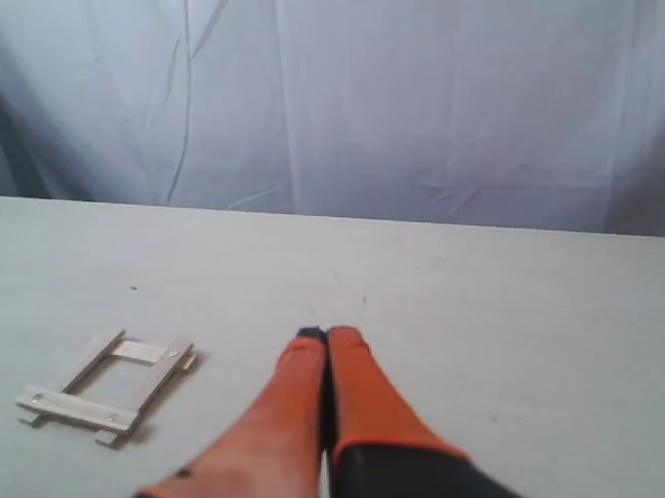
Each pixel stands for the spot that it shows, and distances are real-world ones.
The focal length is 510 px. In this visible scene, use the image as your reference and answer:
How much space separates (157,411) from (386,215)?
1.594 feet

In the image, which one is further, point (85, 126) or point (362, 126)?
point (85, 126)

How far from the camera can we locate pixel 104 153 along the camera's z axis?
921 millimetres

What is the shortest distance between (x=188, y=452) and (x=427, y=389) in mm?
199

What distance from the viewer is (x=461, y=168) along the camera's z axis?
0.750m

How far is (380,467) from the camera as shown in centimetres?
6.7

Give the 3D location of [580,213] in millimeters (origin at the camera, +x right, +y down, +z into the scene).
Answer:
(354, -51, 740)

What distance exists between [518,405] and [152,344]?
13.46 inches

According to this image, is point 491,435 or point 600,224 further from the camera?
point 600,224

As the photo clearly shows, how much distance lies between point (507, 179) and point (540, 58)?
0.551 ft

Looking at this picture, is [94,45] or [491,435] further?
[94,45]

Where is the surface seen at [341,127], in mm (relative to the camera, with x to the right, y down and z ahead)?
(13, -182, 767)

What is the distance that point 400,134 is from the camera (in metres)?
0.748

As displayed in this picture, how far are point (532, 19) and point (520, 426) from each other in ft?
1.577

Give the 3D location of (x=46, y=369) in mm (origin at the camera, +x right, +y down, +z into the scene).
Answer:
(-266, 112, 489)

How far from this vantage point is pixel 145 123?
0.859 metres

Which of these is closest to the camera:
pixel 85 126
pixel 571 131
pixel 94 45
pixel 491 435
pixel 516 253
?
pixel 491 435

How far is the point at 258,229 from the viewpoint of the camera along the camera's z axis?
2.295 feet

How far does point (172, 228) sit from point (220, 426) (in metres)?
0.360

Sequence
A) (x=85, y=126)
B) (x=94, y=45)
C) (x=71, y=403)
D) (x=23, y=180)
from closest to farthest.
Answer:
1. (x=71, y=403)
2. (x=94, y=45)
3. (x=85, y=126)
4. (x=23, y=180)

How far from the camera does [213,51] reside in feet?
2.481

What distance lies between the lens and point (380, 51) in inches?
27.28

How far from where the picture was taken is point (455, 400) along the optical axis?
1.435 feet
